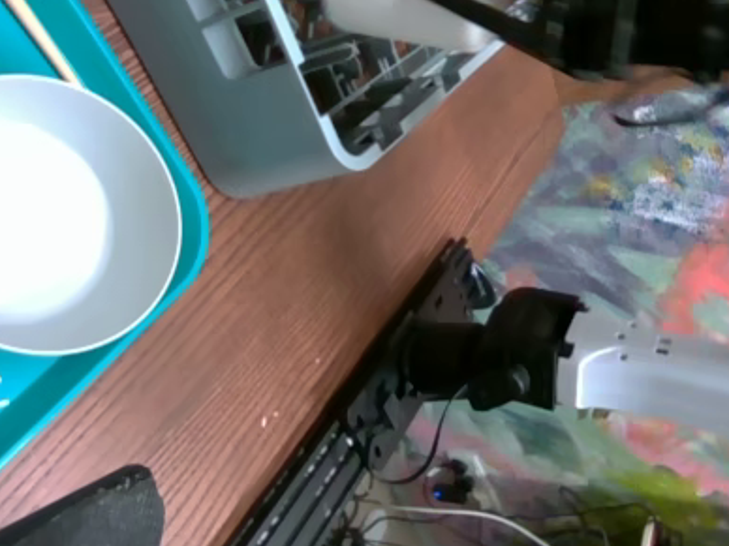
How far does the TCP still need to travel forward to reach the level of the white bowl at pixel column 29, row 209? Roughly 20.6 centimeters ahead of the tips.
I'm aiming for the white bowl at pixel column 29, row 209: left or right from here? For the white bowl at pixel column 29, row 209, it's left.
